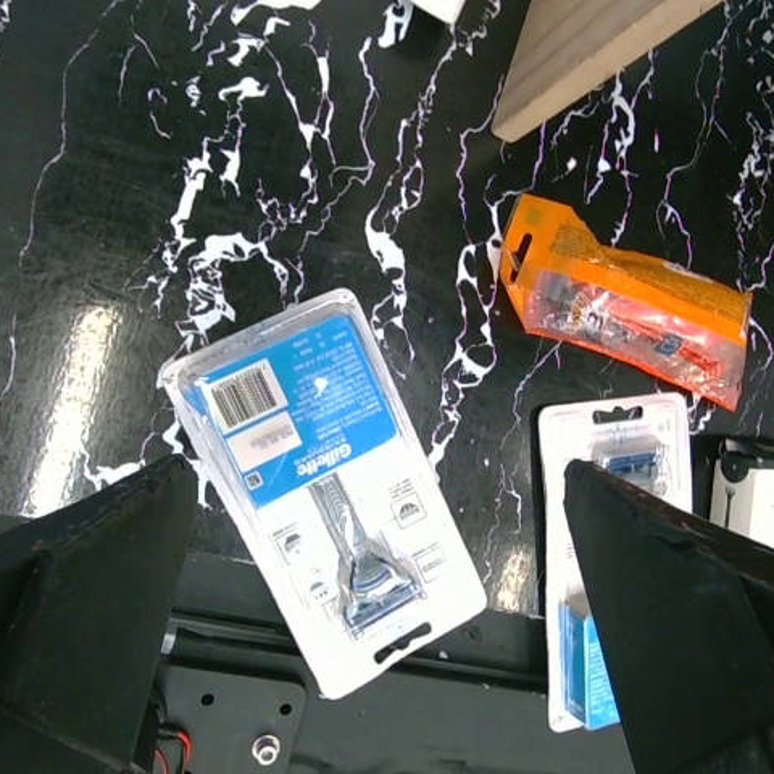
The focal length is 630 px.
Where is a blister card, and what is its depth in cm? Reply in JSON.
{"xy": [287, 407], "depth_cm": 30.3}
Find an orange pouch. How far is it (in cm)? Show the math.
Position in the image: (624, 305)
Edge pixels: (607, 353), (645, 255)
Size in pixels = sqrt((645 - 607)^2 + (353 - 255)^2) = 105 px
Real size ≈ 5.8 cm
Depth = focal length * real size / size in pixels = 630 * 5.8 / 105 = 34.8 cm
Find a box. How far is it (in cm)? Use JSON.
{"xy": [768, 484], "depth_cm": 36.6}
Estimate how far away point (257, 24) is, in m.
0.30
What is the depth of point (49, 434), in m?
0.29
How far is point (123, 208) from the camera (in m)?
0.29
